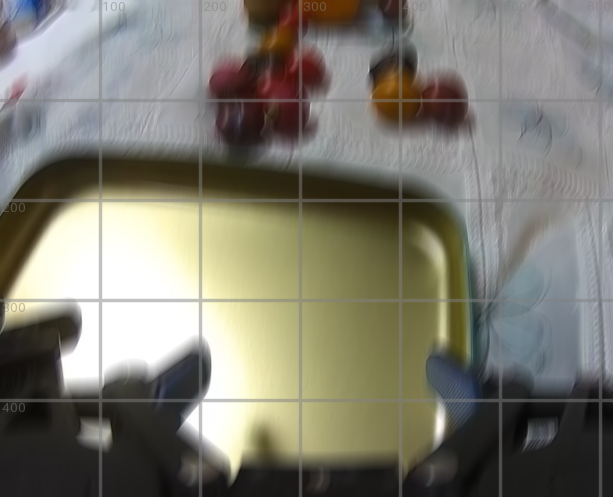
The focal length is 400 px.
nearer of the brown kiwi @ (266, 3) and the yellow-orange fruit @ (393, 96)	the yellow-orange fruit
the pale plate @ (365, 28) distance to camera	41.7 cm
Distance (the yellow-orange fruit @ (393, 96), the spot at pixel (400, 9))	20.0 cm
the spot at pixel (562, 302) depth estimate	17.3 cm
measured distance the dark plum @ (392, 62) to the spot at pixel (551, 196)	17.4 cm
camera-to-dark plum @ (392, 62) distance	31.5 cm
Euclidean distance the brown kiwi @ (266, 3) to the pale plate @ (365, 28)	11.9 cm
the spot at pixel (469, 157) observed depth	27.7 cm
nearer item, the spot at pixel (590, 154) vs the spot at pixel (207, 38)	the spot at pixel (590, 154)
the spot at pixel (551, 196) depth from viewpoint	26.2 cm
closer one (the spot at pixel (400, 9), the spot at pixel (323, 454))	the spot at pixel (323, 454)
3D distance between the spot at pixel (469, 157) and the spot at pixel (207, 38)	31.7 cm
